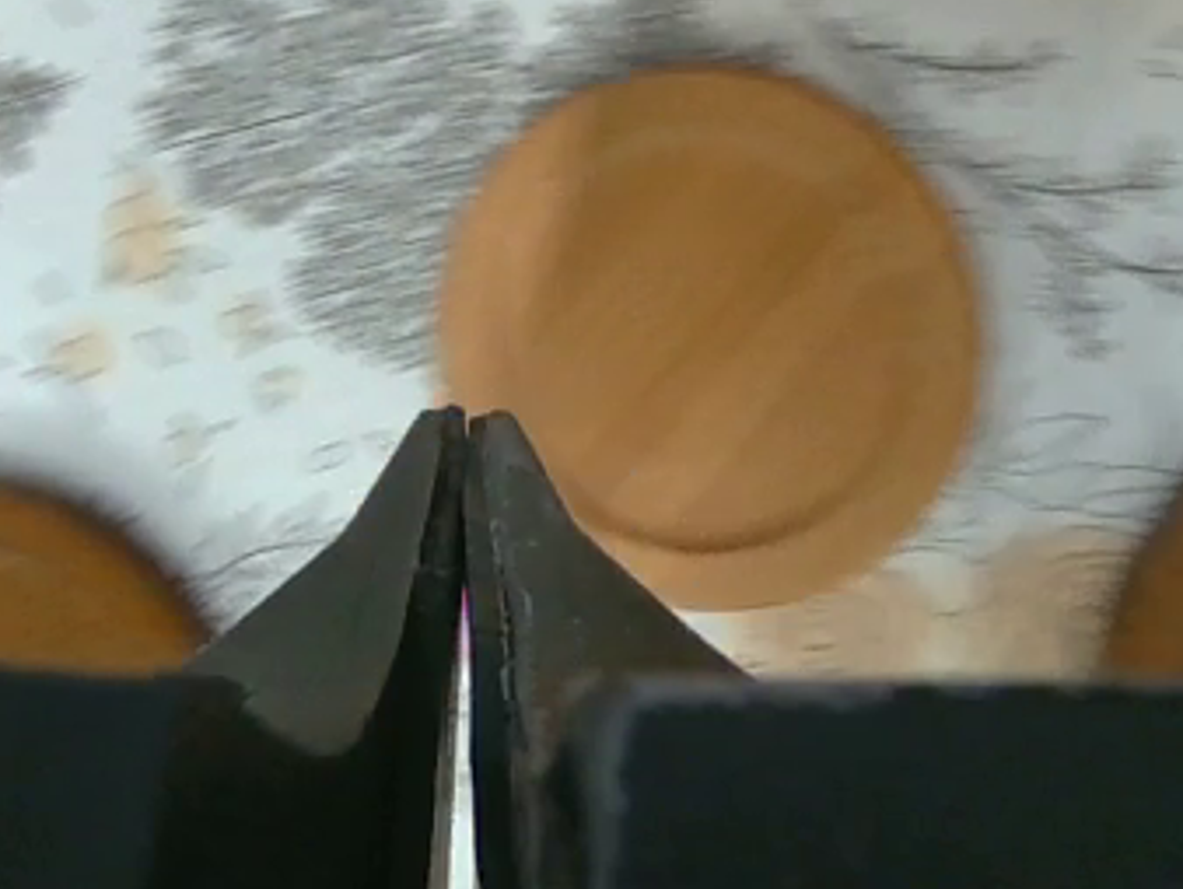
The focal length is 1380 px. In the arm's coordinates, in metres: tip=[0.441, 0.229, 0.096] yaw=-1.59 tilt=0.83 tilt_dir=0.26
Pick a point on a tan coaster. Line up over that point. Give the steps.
Tan coaster: at (708, 278)
Where the gripper would land: (616, 342)
Error right in the image ≈ 0.016 m
Error up in the image ≈ 0.010 m
Image right, in the arm's axes = (cos(yaw), sin(yaw)) = (cos(-1.59), sin(-1.59)) = (-0.019, -1.000)
Image up, in the arm's axes = (-sin(yaw), cos(yaw)) = (1.000, -0.019)
Move = error right × image right + error up × image up = 0.016 × (-0.019, -1.000) + 0.010 × (1.000, -0.019) = (0.010, -0.016) m
Target = tip + move = (0.441, 0.229) + (0.010, -0.016) = (0.451, 0.213) m
Length of the move = √(0.010² + (-0.016)²) = 0.019 m
Lined up to begin with (within 0.02 m)? 0.019 < 0.02, so yes
